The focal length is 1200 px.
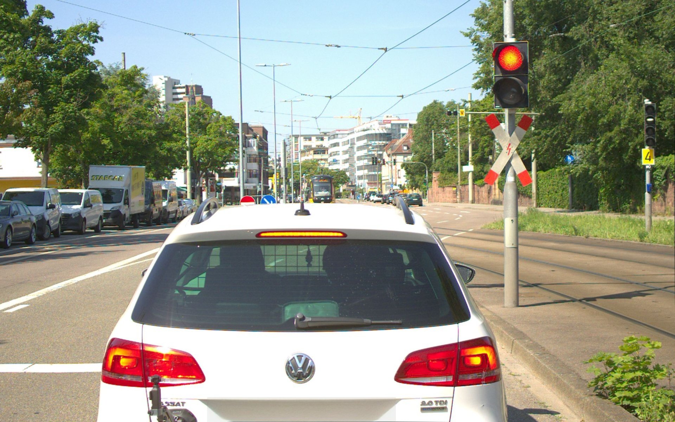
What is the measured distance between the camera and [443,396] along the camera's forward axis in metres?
4.44

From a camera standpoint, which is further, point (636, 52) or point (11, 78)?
point (636, 52)

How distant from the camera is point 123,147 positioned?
64573 mm

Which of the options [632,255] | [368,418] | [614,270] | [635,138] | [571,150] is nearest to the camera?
[368,418]

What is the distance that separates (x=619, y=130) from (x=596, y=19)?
6011 millimetres

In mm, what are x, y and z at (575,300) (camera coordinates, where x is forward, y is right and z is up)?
(14976, 2984, -1154)

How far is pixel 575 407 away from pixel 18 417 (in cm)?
382

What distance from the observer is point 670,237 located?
27.9 meters

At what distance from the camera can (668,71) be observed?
51643 millimetres

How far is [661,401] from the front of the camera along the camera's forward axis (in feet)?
24.3

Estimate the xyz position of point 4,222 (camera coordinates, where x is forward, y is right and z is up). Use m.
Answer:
(36.98, -10.17, -0.49)

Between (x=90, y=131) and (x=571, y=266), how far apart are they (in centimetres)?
3762

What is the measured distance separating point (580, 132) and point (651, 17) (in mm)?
8860

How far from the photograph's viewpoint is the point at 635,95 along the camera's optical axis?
51.9m

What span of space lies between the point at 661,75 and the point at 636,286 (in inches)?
1448

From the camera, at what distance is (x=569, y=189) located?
72911 mm

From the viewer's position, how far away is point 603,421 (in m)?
7.47

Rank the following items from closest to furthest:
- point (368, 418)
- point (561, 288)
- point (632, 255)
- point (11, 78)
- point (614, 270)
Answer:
point (368, 418) < point (561, 288) < point (614, 270) < point (632, 255) < point (11, 78)

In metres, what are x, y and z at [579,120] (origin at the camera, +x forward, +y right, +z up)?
(65.08, 13.22, 4.63)

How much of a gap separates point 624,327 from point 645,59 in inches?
1623

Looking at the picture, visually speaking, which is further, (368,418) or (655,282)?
(655,282)

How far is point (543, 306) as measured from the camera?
14.0 meters

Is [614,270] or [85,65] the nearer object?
[614,270]
